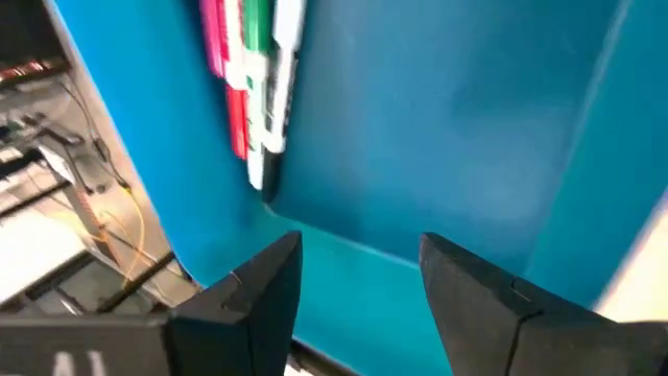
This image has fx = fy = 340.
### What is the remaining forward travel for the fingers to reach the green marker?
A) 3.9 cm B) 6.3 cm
B)

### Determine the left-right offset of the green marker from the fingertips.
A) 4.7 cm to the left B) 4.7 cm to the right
A)

